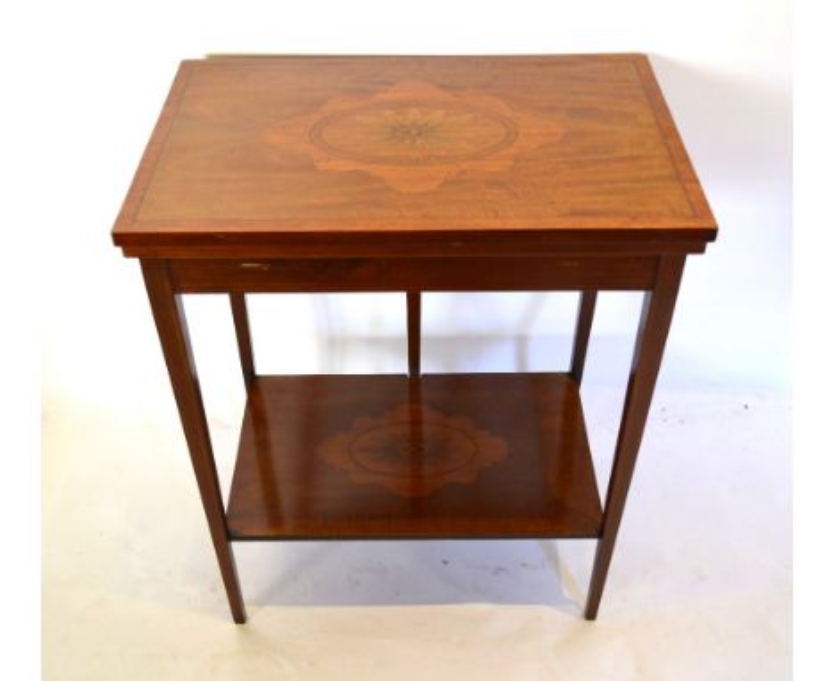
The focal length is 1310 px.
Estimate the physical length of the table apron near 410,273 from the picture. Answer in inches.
~18.3 inches
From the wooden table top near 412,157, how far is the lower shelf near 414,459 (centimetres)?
~44.9 centimetres
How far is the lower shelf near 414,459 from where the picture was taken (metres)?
~1.611 metres
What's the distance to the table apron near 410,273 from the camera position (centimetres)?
~125.1 centimetres
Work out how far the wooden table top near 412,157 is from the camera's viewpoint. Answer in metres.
~1.305 metres
